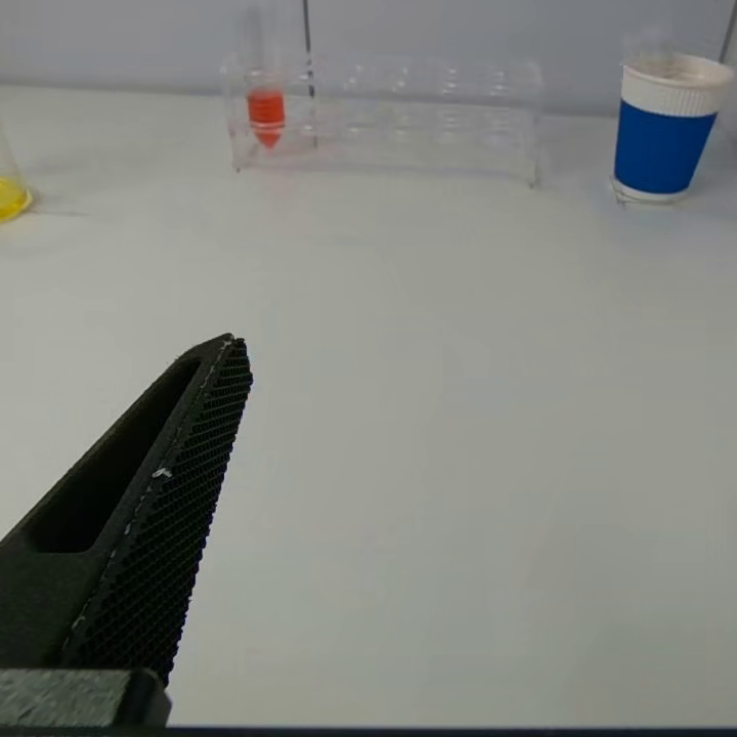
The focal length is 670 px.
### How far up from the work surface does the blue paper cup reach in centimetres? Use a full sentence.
The blue paper cup rises 9.0 cm from the work surface.

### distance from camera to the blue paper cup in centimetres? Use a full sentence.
The camera is separated from the blue paper cup by 45.2 cm.

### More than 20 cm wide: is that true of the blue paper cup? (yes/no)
No

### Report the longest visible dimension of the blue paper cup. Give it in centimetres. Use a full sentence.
The physical length of the blue paper cup comes to roughly 10.9 cm.

